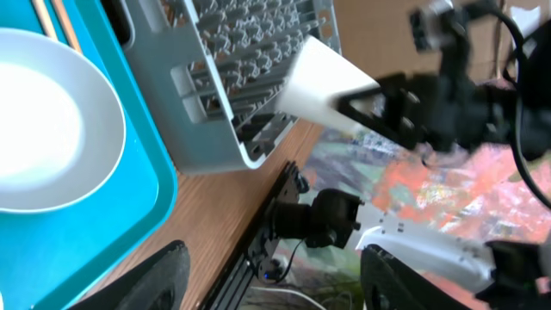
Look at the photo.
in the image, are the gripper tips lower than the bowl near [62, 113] Yes
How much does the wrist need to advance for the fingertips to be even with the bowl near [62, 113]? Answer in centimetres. Around 15.7 centimetres
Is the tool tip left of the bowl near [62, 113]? No
